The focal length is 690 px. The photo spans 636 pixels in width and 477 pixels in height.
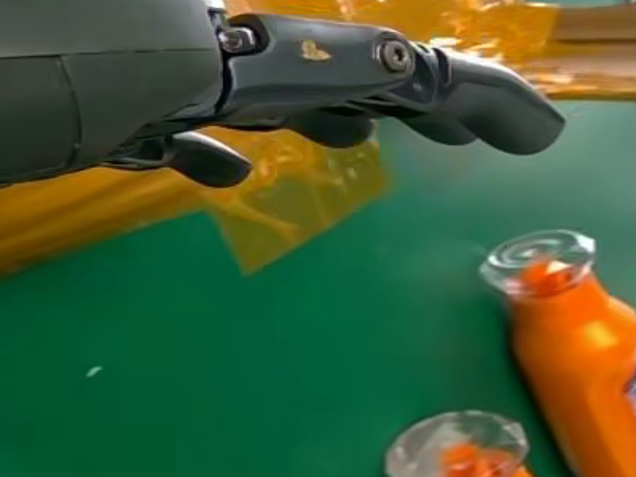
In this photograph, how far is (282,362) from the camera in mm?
256

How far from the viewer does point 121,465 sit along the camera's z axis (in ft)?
0.673

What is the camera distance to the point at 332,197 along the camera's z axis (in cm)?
28.9

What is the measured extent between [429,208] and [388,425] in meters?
0.108

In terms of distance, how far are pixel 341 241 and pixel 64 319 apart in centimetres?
12.3

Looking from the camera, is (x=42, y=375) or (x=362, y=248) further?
(x=362, y=248)

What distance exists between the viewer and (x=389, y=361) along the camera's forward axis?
0.297 meters

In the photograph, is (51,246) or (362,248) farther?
(362,248)

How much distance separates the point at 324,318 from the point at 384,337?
3.7 centimetres

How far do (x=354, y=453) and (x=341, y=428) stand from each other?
0.012 meters

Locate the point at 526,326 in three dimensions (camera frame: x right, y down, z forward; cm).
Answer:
(10.7, 4.5, 34.7)

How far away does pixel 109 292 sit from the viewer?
213mm

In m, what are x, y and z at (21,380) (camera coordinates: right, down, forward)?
(-0.081, 0.039, 0.189)

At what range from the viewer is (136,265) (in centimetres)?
22.1

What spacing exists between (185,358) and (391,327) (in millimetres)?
106

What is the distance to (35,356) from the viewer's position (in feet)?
0.635

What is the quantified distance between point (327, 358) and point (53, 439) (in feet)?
0.367

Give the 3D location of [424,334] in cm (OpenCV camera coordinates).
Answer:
(5.0, 4.5, 31.7)

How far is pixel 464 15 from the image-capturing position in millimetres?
352

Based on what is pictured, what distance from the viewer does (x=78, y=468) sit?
0.643ft
